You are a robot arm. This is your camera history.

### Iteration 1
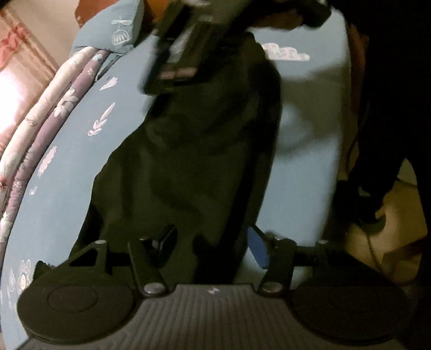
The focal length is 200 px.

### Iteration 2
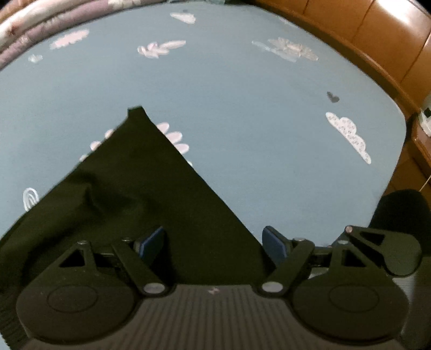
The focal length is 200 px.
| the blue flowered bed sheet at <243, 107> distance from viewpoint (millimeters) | 315 |
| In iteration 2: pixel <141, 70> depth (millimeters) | 333 |
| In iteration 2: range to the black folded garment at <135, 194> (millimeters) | 201 |
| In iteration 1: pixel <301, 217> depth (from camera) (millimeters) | 172 |
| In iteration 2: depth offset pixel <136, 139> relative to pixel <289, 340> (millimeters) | 198 |
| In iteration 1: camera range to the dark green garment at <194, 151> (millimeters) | 254 |
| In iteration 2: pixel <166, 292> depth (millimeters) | 60 |
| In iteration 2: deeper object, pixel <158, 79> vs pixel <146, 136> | pixel <158, 79> |
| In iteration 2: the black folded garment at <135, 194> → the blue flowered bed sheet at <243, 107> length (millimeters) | 220 |
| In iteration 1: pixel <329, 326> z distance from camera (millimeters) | 37 |
